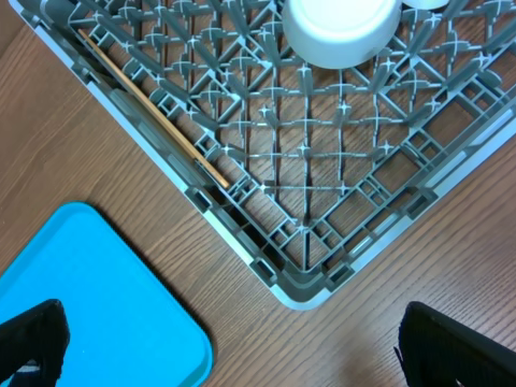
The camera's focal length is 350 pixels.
My fingers need to get to the small white cup at (x=337, y=30). Left or right, up or down, forward or back, by how much each (centimetres)? -> 9.3 centimeters right / 7.4 centimeters up / 27.6 centimeters forward
What distance is the large grey plastic dish rack at (x=305, y=252) from the robot's fingertips (centimetres)? -> 31.8 centimeters
